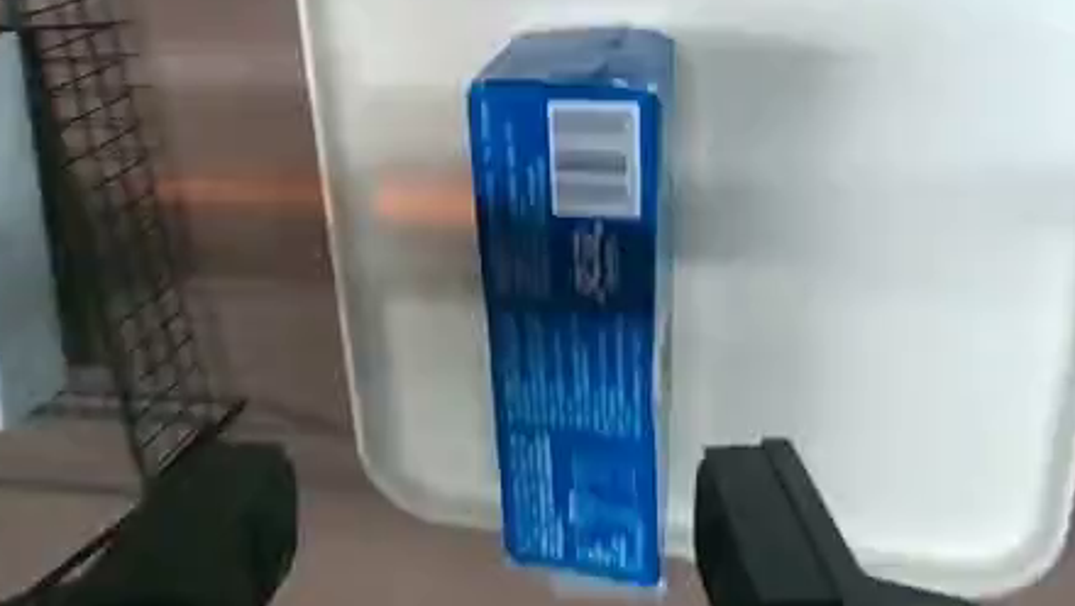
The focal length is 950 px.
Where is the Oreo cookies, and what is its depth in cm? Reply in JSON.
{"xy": [575, 299], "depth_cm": 27.9}
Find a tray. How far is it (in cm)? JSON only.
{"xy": [919, 57], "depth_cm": 29.4}
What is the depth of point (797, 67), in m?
0.304
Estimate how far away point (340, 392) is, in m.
0.396
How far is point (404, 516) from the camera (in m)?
0.412
